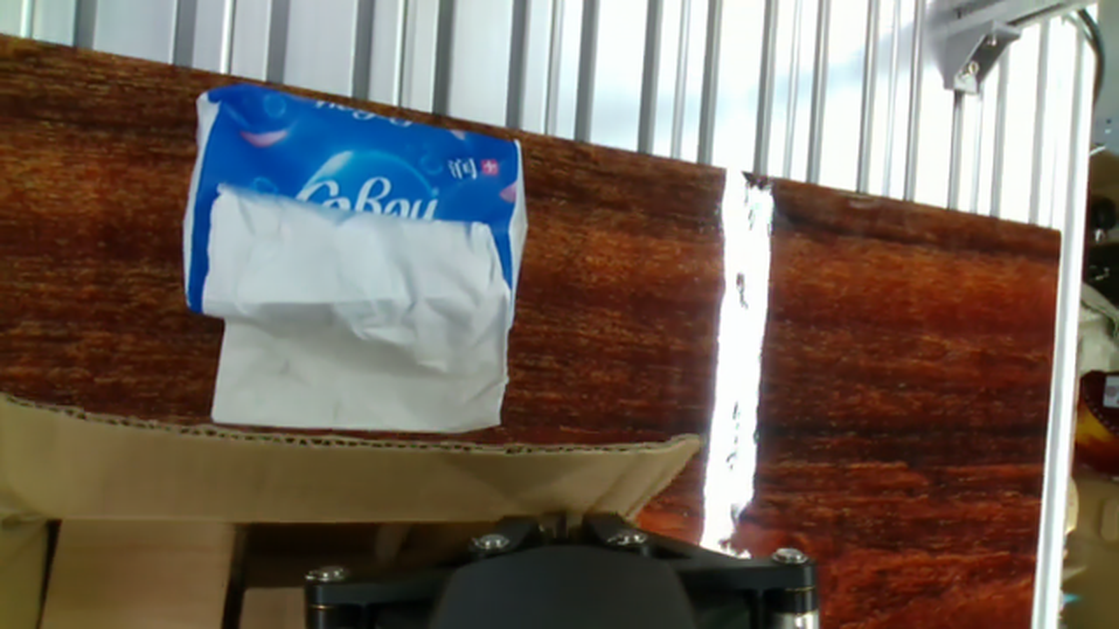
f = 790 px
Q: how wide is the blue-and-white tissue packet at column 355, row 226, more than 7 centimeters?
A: Yep.
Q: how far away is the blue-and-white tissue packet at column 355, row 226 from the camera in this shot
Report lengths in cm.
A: ~34.4 centimeters.
